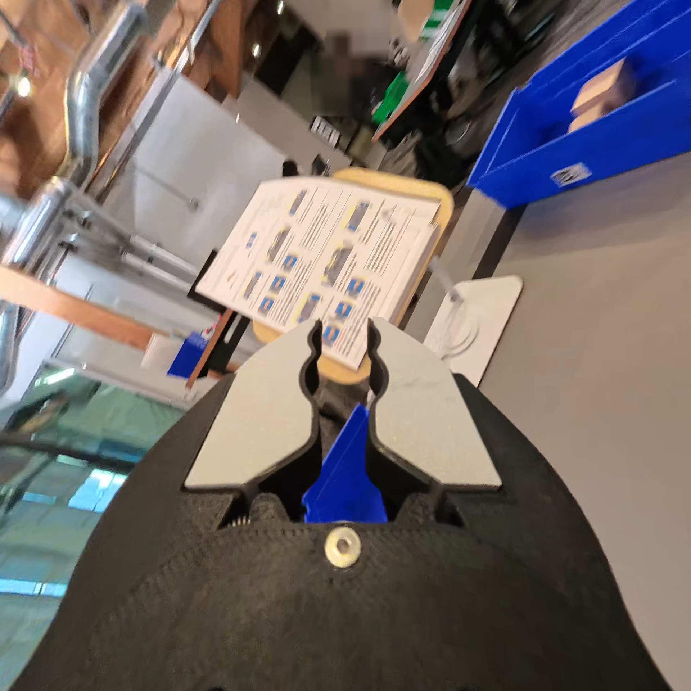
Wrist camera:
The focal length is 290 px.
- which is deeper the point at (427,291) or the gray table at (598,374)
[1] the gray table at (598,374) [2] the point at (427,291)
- 2
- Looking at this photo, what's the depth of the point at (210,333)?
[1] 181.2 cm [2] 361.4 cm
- 1
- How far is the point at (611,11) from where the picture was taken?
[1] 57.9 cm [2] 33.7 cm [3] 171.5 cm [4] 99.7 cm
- 3
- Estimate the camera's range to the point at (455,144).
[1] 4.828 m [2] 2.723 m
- 2
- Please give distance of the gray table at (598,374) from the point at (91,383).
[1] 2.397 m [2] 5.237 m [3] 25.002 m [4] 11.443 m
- 2
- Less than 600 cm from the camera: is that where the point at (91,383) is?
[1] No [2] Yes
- 2
